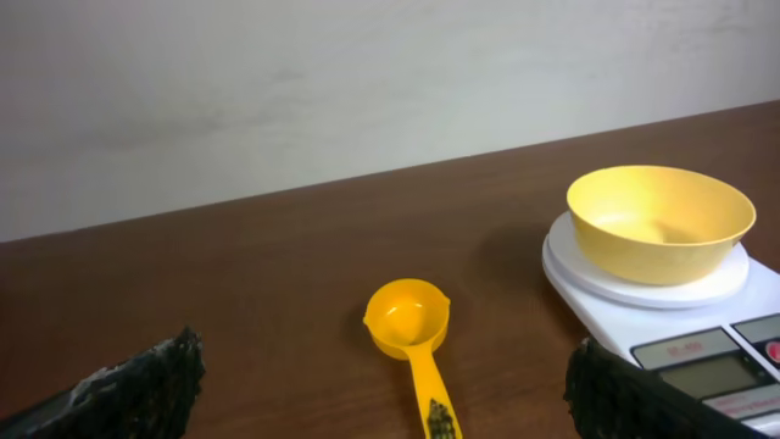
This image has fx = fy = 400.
Q: Distance, please: fingertips to the pale yellow bowl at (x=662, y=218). I need it in centimetres. Return JSON.
A: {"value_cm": 34.3}
Q: How far would my fingertips travel in a straight line to get to the white scale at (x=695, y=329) (centimetres)? Return JSON.
A: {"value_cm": 27.2}
Q: To center the gripper on the yellow scoop at (x=407, y=311), go left or right? Return JSON.
A: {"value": "right"}
